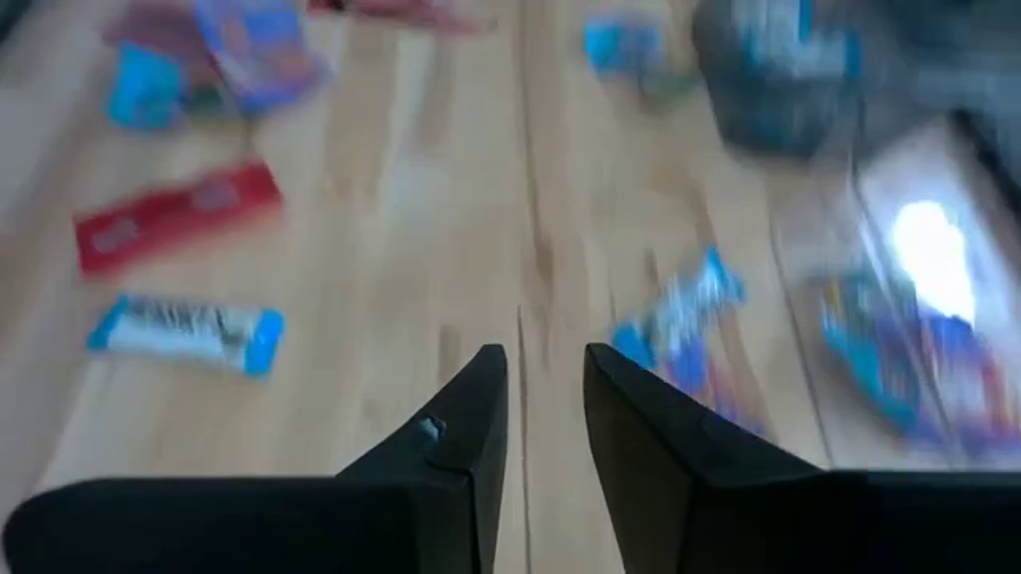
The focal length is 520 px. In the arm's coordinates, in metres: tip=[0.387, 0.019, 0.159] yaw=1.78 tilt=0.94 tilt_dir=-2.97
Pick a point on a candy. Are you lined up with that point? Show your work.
Candy: at (214, 334)
Going straight down, the gripper lands at: (511, 509)
Error right in the image: about -0.154 m
Error up in the image: about 0.078 m
Image right, in the arm's axes = (cos(yaw), sin(yaw)) = (cos(1.78), sin(1.78)) = (-0.208, 0.978)
Image up, in the arm's axes = (-sin(yaw), cos(yaw)) = (-0.978, -0.208)
Move = error right * image right + error up * image up = -0.154 * (-0.208, 0.978) + 0.078 * (-0.978, -0.208) = (-0.044, -0.167) m
Goal = tip + move = (0.387, 0.019) + (-0.044, -0.167) = (0.343, -0.148) m
Length of the move = sqrt((-0.044)^2 + (-0.167)^2) = 0.173 m
Lined up (within 0.02 m)? 0.173 >= 0.02, so no
